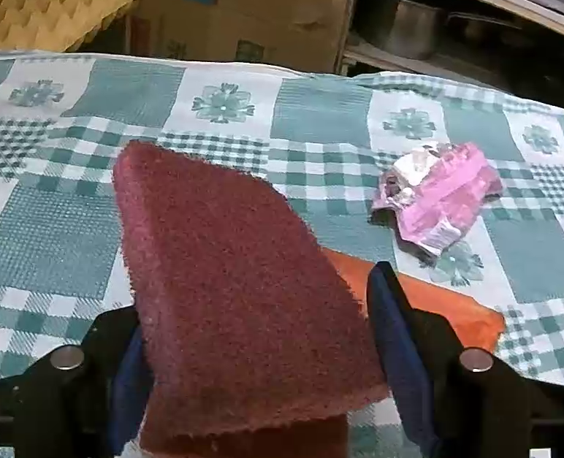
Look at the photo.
depth at pixel x=155, y=451 (cm) = 16
pixel x=128, y=136 depth estimate (cm) = 31
pixel x=262, y=10 camera depth (cm) = 63
pixel x=472, y=185 compared to pixel x=180, y=245, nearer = pixel x=180, y=245
range to pixel x=355, y=181 (cm) = 31
